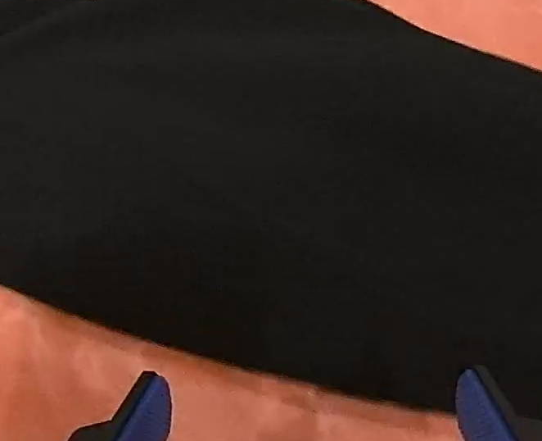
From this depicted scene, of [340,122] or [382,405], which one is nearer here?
[382,405]

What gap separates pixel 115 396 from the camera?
0.17 metres

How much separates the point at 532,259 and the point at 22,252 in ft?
0.73

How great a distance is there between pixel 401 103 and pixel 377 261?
0.09 meters

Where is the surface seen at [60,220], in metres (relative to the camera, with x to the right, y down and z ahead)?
(-0.096, -0.001, 0.215)

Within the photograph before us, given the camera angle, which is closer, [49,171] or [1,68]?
[49,171]

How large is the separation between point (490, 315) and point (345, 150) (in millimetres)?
96

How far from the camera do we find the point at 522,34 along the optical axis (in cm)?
29.6

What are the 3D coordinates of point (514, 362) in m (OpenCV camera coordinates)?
(0.092, 0.053, 0.170)

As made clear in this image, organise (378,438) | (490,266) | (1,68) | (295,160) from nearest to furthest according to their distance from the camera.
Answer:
(378,438)
(490,266)
(295,160)
(1,68)

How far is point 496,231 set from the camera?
0.20 meters

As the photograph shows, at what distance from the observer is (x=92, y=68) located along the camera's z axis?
0.27 m

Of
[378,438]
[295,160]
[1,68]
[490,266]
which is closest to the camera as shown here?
[378,438]

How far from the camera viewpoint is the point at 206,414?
0.17 meters

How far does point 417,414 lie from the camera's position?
0.541 feet

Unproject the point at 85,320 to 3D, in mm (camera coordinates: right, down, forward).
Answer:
(-76, 40, 194)

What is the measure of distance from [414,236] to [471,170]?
47 millimetres

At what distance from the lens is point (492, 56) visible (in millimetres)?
261

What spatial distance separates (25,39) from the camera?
11.67 inches

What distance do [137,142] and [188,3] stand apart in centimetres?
11.3

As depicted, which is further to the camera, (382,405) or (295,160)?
(295,160)

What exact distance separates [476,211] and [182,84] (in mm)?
158

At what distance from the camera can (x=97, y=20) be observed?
0.970 ft
